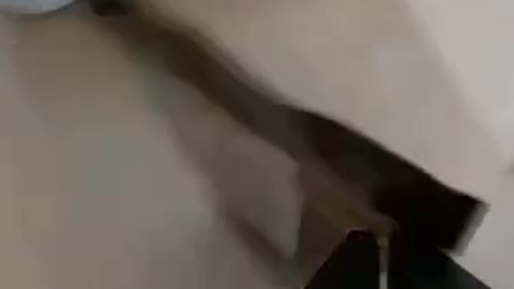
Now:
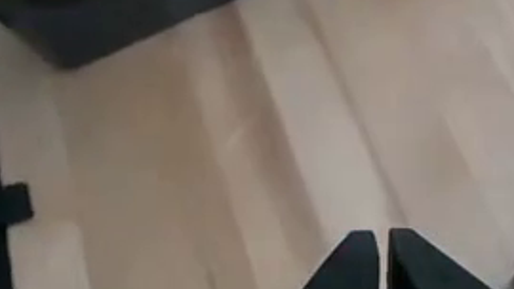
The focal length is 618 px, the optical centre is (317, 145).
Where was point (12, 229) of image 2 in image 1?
out of view
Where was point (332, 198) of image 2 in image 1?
out of view
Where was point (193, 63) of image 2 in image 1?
out of view
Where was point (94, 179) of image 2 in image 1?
out of view
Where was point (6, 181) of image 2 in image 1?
out of view
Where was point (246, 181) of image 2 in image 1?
out of view
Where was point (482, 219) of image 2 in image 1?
out of view
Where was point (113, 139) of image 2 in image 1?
out of view
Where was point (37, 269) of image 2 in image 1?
out of view
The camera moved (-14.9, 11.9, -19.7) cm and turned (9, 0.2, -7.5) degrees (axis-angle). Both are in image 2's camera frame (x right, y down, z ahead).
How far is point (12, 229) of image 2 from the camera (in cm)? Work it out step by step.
In image 1: out of view, so can't triangulate
Depth by eye ≈ 38.1 cm
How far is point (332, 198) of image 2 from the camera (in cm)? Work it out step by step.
In image 1: out of view, so can't triangulate
Depth by eye ≈ 36.7 cm
